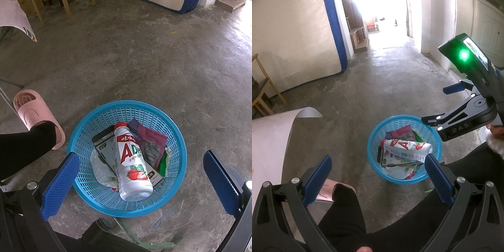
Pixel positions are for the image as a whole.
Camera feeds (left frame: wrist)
Measure the width of the white bottle at 131,163 from the image.
[A] 3 centimetres
[B] 6 centimetres
[C] 2 centimetres
[B] 6 centimetres
Which one is more distant from the lens: the white bottle at 131,163 or the dark carton at 103,142?
[A] the white bottle
[B] the dark carton
[B] the dark carton
Report the depth value at the blue basket at 94,198.
[A] 48 centimetres
[B] 27 centimetres
[B] 27 centimetres
